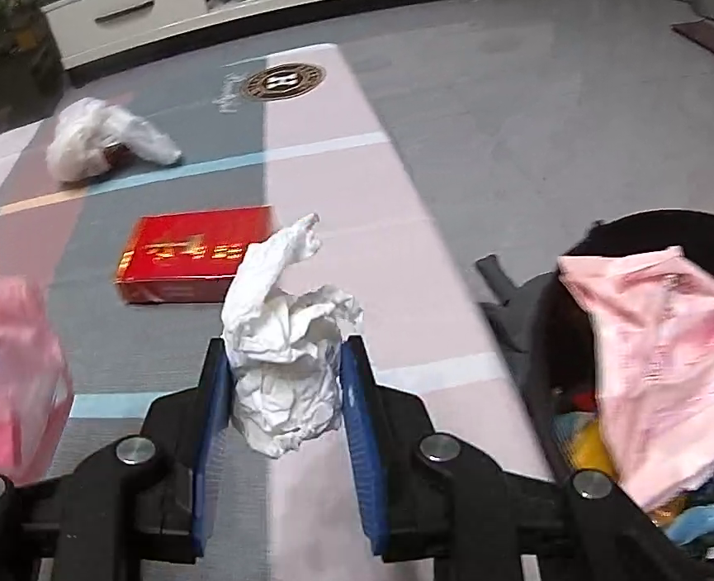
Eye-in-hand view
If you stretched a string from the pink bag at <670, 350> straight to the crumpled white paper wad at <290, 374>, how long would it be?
18.5 centimetres
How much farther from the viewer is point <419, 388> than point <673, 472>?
6.2 centimetres
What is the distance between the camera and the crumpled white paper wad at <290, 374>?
11.1 centimetres
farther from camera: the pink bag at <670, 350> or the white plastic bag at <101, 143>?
the white plastic bag
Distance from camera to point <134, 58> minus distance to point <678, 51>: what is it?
29.2 centimetres
